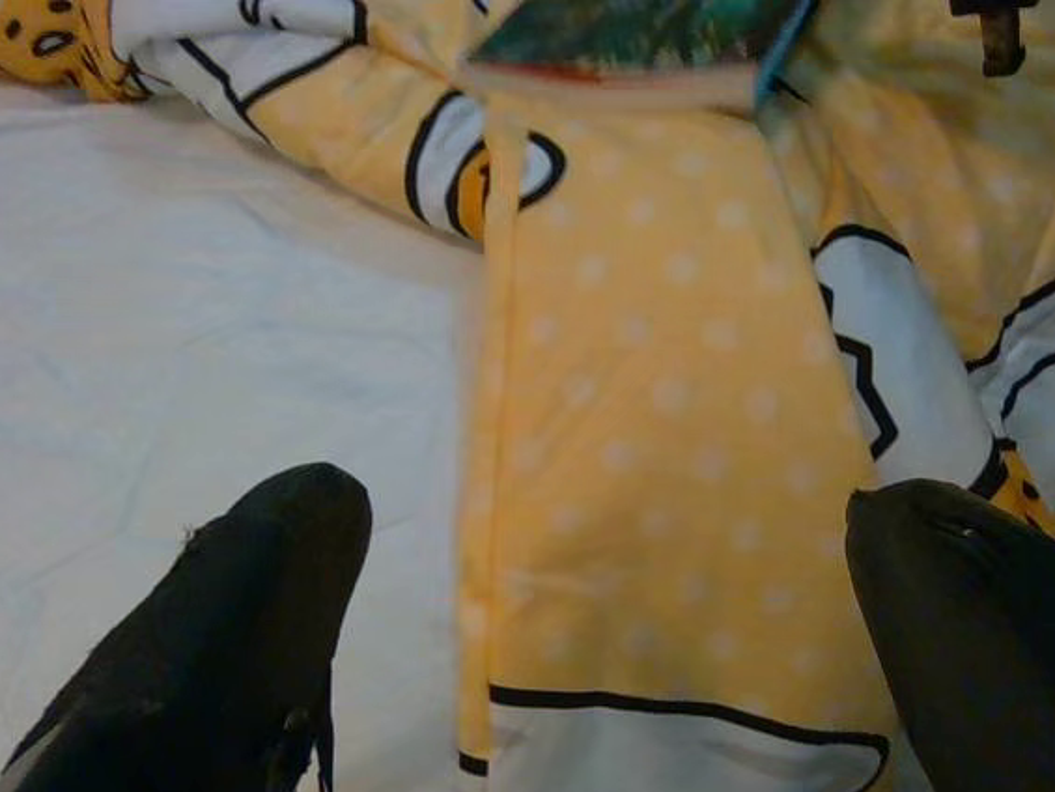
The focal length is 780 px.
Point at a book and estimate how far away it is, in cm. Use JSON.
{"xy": [618, 55], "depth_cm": 32.1}
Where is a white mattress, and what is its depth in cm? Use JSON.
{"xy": [174, 318], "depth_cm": 38.0}
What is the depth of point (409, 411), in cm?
33.1
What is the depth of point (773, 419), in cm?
27.3
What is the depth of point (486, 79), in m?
0.339
